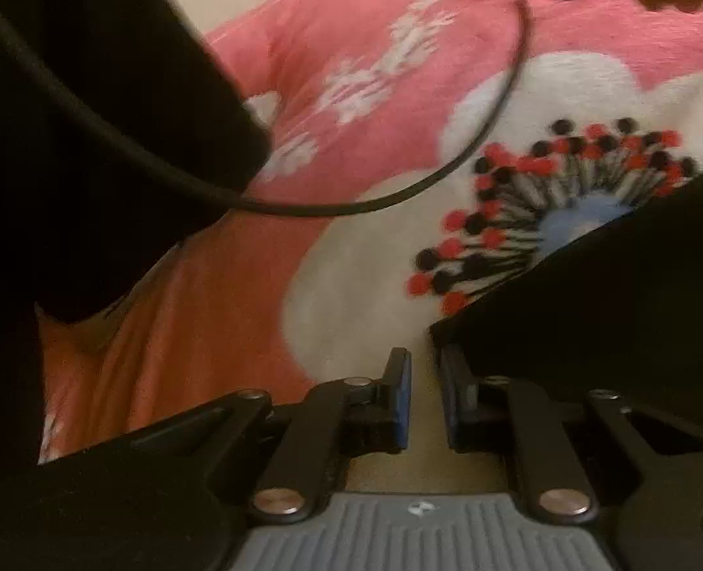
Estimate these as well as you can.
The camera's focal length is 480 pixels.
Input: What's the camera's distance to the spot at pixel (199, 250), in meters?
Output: 0.270 meters
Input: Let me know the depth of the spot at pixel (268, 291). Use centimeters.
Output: 23.3 centimeters
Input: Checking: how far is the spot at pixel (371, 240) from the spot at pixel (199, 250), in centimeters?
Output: 10.7 centimeters
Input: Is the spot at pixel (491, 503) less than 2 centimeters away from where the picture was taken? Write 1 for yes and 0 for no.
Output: 0
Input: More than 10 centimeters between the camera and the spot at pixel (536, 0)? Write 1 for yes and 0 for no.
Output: 1
